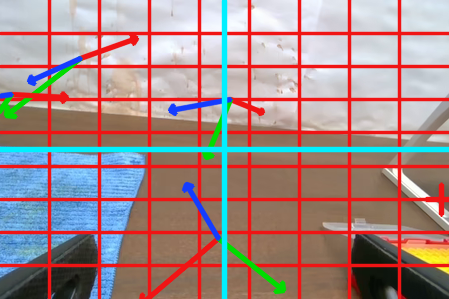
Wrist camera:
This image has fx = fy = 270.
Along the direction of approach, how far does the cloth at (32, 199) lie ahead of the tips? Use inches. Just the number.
7.3

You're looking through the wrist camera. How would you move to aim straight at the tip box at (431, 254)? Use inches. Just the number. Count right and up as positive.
(+8.1, -5.5)

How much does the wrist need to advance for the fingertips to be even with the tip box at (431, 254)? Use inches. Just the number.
5.4

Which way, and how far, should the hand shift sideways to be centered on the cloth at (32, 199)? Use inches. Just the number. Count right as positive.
-9.7

